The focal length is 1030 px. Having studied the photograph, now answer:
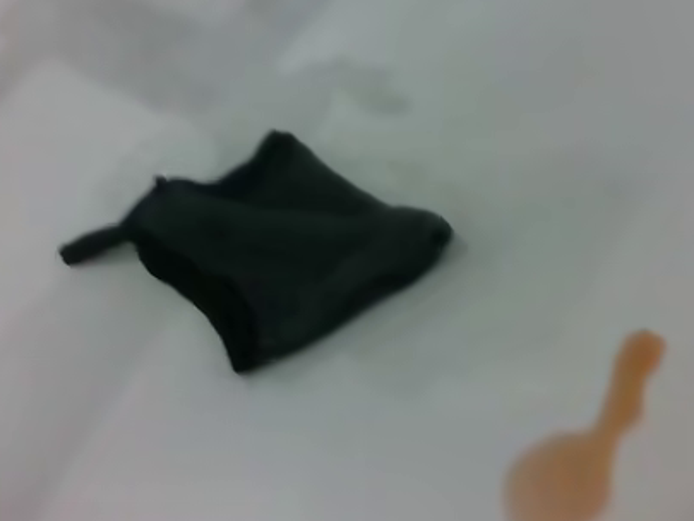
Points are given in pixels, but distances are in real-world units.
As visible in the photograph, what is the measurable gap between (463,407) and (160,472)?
112 millimetres

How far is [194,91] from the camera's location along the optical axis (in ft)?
1.761

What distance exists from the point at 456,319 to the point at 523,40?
0.542ft

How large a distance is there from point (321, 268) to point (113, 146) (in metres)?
0.179

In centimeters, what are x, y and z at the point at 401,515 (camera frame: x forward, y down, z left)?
(33.0, 8.1, -1.8)

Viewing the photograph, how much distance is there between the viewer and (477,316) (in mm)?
374

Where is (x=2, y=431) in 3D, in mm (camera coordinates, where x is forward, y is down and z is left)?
(414, 67, 134)

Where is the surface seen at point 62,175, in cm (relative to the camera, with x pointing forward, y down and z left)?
(52.4, -4.2, 14.0)

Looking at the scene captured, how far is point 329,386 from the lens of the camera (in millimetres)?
374

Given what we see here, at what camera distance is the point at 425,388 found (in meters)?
0.360

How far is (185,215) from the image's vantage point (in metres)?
0.430

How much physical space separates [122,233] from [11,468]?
0.357 ft

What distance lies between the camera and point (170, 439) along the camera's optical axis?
38.3cm

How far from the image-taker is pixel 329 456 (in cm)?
35.4

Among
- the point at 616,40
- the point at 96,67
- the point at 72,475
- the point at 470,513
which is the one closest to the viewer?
the point at 470,513

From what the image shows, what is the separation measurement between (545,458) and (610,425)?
23mm

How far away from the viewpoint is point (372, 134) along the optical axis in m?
0.467

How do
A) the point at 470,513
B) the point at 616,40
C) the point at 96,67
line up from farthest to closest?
the point at 96,67 → the point at 616,40 → the point at 470,513

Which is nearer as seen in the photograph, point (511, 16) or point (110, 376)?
point (110, 376)

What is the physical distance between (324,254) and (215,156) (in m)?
0.119

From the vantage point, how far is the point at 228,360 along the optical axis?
398 millimetres

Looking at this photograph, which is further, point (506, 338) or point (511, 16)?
point (511, 16)

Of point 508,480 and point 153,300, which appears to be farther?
point 153,300
